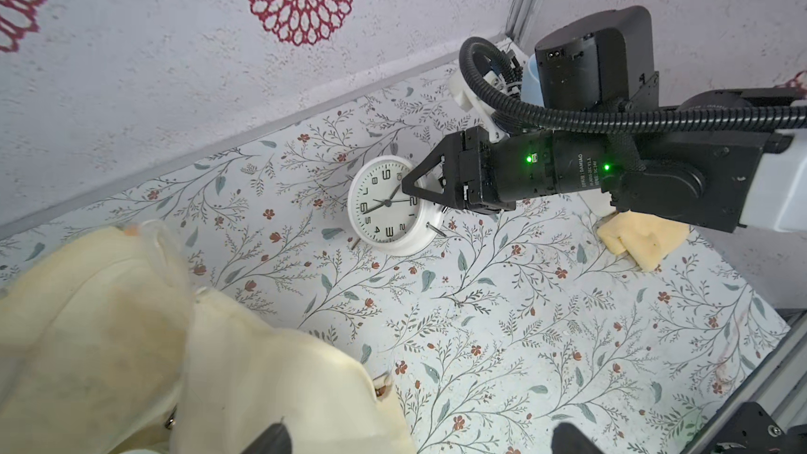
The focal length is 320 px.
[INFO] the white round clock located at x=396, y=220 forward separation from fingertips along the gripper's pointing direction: 29.3 centimeters
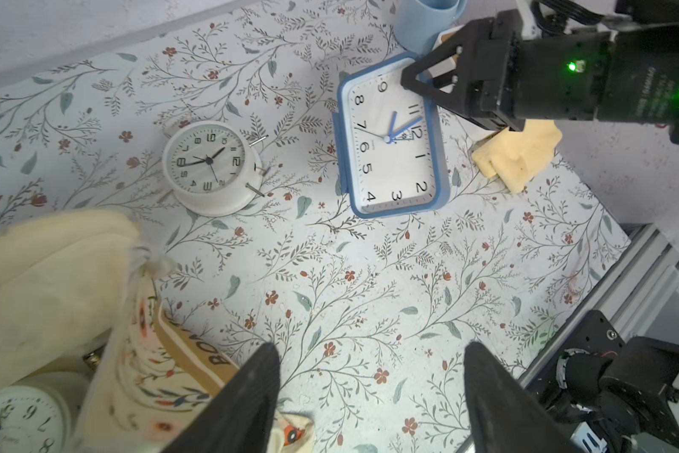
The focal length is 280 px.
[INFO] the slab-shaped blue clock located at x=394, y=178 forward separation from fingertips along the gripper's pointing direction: 20.8 centimeters
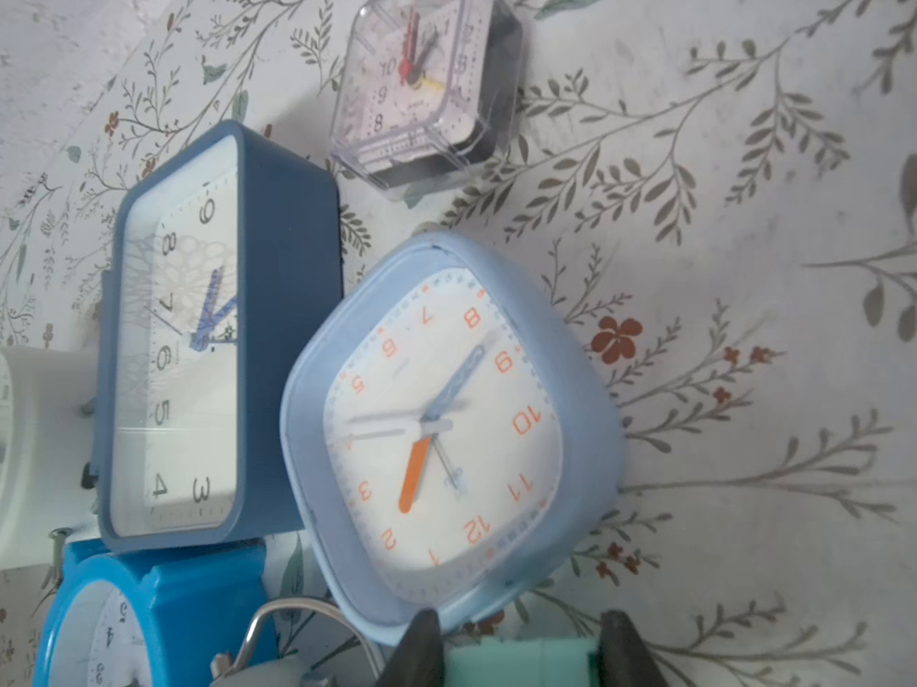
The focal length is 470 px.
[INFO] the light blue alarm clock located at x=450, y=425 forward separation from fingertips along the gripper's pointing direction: 5.0 centimeters
